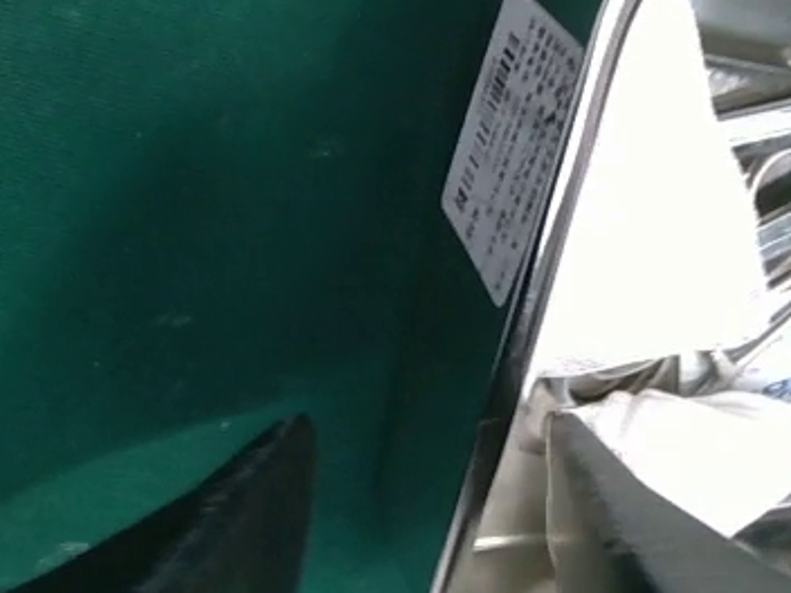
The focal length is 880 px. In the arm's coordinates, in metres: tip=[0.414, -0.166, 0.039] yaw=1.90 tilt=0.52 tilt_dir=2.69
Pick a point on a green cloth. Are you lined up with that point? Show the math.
Green cloth: pixel (113, 7)
Where the gripper would land: (431, 423)
Error right in the image: about -0.038 m
Error up in the image: about 0.068 m
Image right, in the arm's axes = (cos(yaw), sin(yaw)) = (cos(1.90), sin(1.90)) = (-0.323, 0.946)
Image up, in the arm's axes = (-sin(yaw), cos(yaw)) = (-0.946, -0.323)
Move = error right * image right + error up * image up = -0.038 * (-0.323, 0.946) + 0.068 * (-0.946, -0.323) = (-0.052, -0.058) m
Target = tip + move = (0.414, -0.166) + (-0.052, -0.058) = (0.362, -0.224) m
Distance to move = sqrt((-0.052)^2 + (-0.058)^2) = 0.078 m
Lined up (within 0.02 m)? 0.078 >= 0.02, so no
